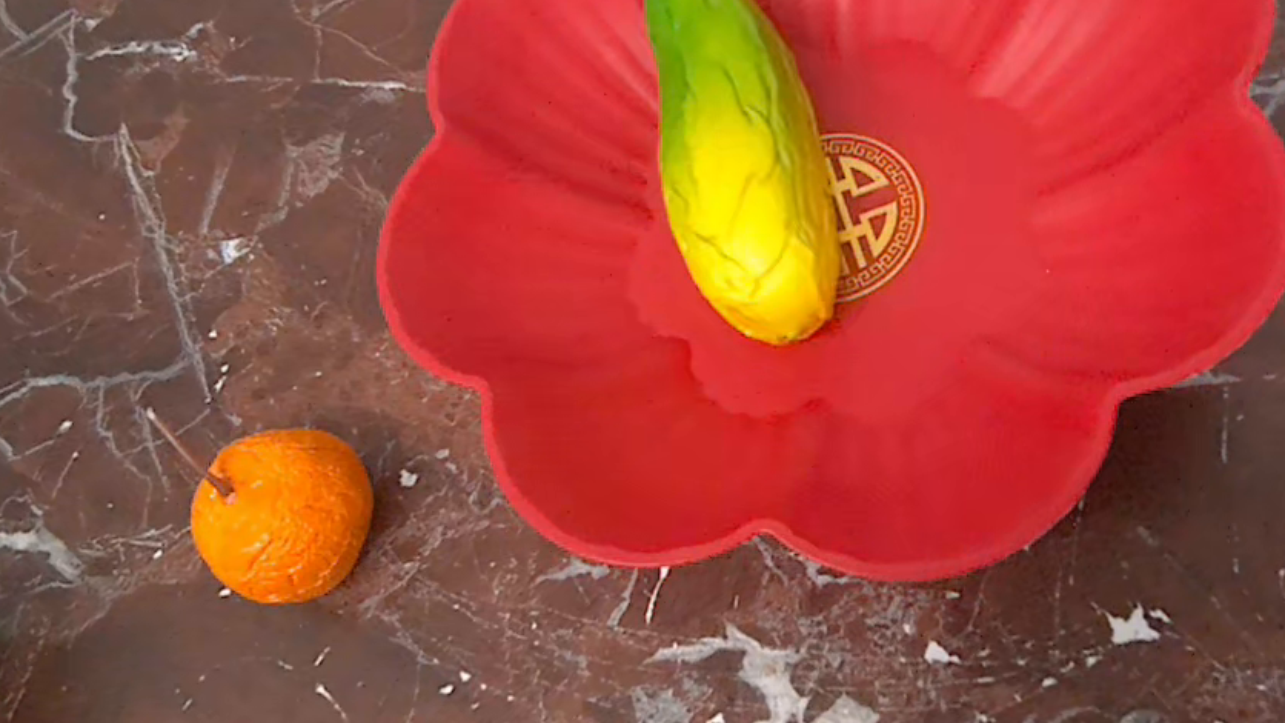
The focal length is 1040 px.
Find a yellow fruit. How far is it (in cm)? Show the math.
Location: (743, 160)
Edge pixels: (660, 155), (817, 136)
Size in pixels = √((817 − 660)² + (155 − 136)²) = 158 px
Actual size ≈ 4.6 cm
Depth = focal length × actual size ÷ size in pixels = 1040 × 4.6 ÷ 158 = 30.3 cm
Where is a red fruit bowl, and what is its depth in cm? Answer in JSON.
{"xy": [1019, 0], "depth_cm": 33.1}
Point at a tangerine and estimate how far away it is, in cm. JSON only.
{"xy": [282, 533], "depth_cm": 28.9}
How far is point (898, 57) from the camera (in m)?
0.354
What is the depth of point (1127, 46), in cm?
30.6
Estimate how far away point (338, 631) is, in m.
0.312
